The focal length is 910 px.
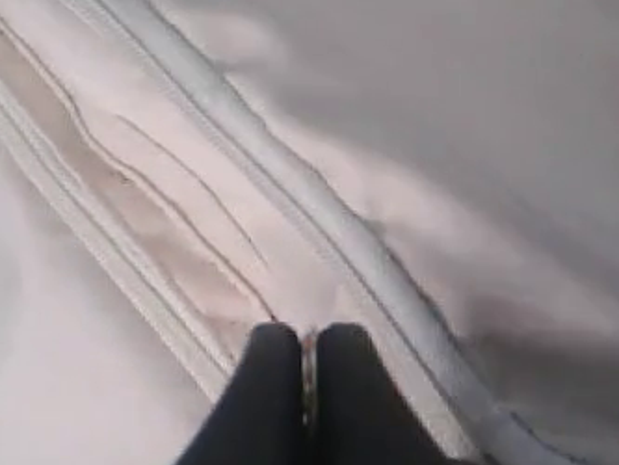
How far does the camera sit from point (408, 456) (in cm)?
8.6

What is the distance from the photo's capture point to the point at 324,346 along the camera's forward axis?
0.11 metres

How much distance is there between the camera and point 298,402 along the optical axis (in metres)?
0.10

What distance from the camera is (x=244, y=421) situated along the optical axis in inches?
3.64

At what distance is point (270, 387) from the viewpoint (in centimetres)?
9.8

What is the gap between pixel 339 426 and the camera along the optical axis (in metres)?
0.09
